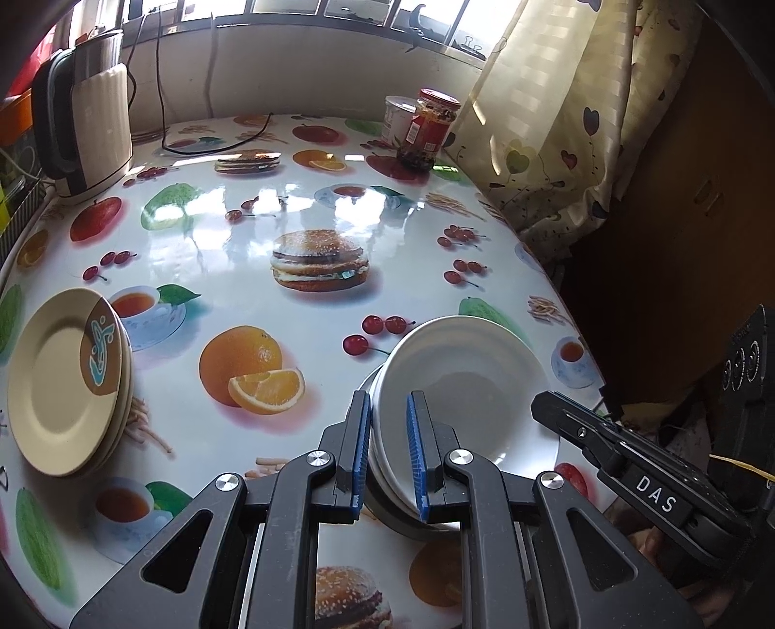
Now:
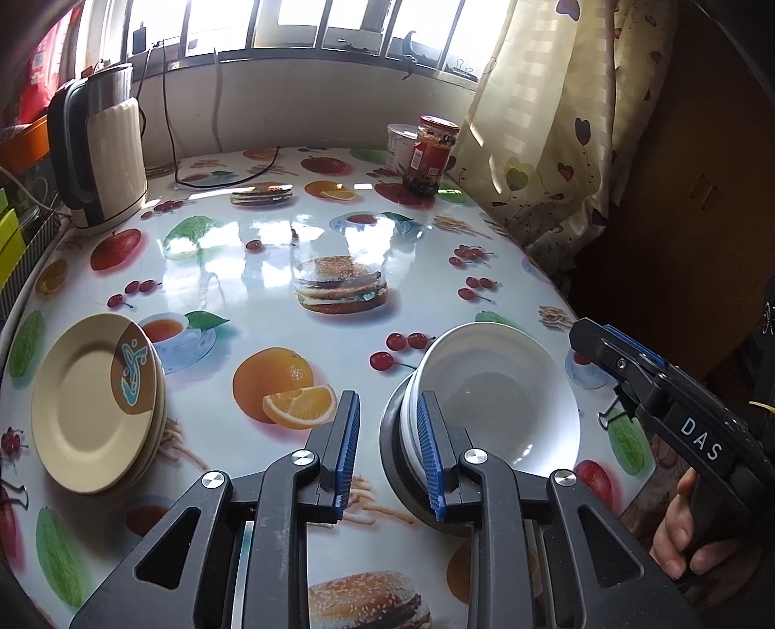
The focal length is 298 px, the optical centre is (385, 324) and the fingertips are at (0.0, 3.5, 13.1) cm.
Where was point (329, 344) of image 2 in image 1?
[301, 324]
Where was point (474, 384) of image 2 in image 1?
[451, 381]
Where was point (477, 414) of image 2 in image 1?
[453, 411]
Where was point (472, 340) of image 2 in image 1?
[453, 335]
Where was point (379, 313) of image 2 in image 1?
[358, 292]
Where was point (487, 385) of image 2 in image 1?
[464, 384]
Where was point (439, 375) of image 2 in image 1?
[413, 367]
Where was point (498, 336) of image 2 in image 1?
[480, 332]
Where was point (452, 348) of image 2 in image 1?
[430, 340]
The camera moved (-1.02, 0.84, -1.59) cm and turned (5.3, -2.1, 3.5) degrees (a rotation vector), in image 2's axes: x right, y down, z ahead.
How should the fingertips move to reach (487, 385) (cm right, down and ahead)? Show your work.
Match in image 1: (464, 384)
Lens distortion: small
Corrected for the turn = (464, 384) rotated by (-5.3, 2.1, -3.5) degrees = (482, 409)
Disparity in y = 409 - 385 = 24 px
Pixels from centre = 409 - 324 = 85 px
Depth = (focal length * move down - pixels from centre * move ahead) / disparity = (298 * 0.84 - 85 * (-1.59)) / 24 = (250.32 - (-135.15)) / 24 = 385.47 / 24 = 16.1 cm
Right of the camera ~ 5.8 cm
Down from the camera ~ 3.5 cm
From the fingertips = (right, down, depth) - fingertips = (5.8, 3.5, 16.1) - (0.0, 3.5, 13.1) = (5.8, 0.0, 3.0) cm
Would the fingertips close on that exact spot? no
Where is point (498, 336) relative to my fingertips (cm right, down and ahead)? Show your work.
Match in image 1: (480, 332)
Lens distortion: small
Corrected for the turn = (480, 332) rotated by (-5.3, 2.1, -3.5) degrees = (494, 354)
Disparity in y = 354 - 336 = 18 px
Pixels from centre = 354 - 324 = 30 px
Depth = (focal length * move down - pixels from centre * move ahead) / disparity = (298 * 0.84 - 30 * (-1.59)) / 18 = (250.32 - (-47.7)) / 18 = 298.02 / 18 = 16.6 cm
Right of the camera ~ 6.6 cm
Down from the camera ~ 0.7 cm
From the fingertips = (right, down, depth) - fingertips = (6.6, 0.7, 16.6) - (0.0, 3.5, 13.1) = (6.6, -2.8, 3.5) cm
Would the fingertips close on that exact spot? no
